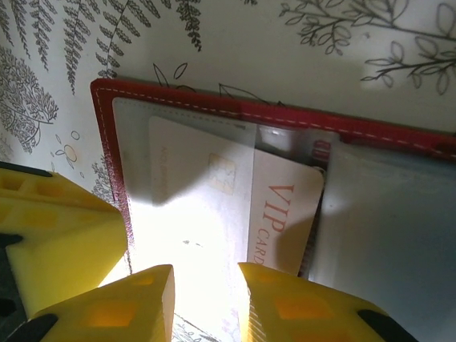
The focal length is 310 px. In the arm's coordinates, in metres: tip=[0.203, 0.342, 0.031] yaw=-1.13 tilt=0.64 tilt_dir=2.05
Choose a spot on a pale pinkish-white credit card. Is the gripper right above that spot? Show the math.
Pale pinkish-white credit card: pixel (264, 199)
Going straight down, the gripper lands at: (230, 251)
Error right in the picture ≈ 0.011 m
Error up in the picture ≈ 0.025 m
Picture right, in the arm's axes = (cos(yaw), sin(yaw)) = (cos(-1.13), sin(-1.13)) = (0.427, -0.904)
Picture up, in the arm's axes = (-sin(yaw), cos(yaw)) = (0.904, 0.427)
Move = error right × picture right + error up × picture up = 0.011 × (0.427, -0.904) + 0.025 × (0.904, 0.427) = (0.027, 0.001) m
Target = tip + move = (0.203, 0.342) + (0.027, 0.001) = (0.230, 0.343) m
Distance to move = √(0.027² + 0.001²) = 0.027 m
Lined up (within 0.02 m)? 0.027 ≥ 0.02, so no
